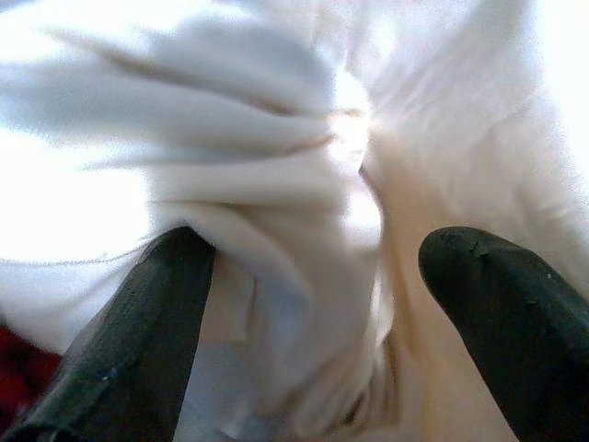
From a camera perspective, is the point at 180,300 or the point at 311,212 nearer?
the point at 180,300

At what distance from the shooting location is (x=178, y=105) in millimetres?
86

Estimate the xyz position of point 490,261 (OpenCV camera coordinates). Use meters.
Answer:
(0.041, 0.009, 0.077)

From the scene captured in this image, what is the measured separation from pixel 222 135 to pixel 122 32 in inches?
1.25

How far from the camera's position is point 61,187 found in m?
0.086

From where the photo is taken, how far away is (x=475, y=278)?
82 millimetres

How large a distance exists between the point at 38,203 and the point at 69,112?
0.022 meters

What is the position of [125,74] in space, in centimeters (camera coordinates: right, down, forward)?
(-3.9, -3.3, 8.4)

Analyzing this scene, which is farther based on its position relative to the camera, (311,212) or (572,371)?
(311,212)

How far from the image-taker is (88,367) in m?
0.055

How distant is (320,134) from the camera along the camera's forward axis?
113 mm

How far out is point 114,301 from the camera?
0.214ft

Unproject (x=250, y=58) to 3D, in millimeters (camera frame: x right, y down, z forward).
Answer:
(-12, -42, 95)

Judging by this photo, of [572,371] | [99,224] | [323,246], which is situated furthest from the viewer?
[323,246]

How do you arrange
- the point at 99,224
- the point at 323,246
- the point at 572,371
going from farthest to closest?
the point at 323,246
the point at 99,224
the point at 572,371

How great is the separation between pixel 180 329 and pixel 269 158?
0.048 meters

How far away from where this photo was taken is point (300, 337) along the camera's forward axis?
117 millimetres

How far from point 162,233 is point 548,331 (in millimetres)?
77

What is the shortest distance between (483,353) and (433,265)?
2.5cm

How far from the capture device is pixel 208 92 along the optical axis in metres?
0.089

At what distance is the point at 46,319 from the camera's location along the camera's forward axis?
3.60 inches

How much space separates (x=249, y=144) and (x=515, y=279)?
6.6 centimetres
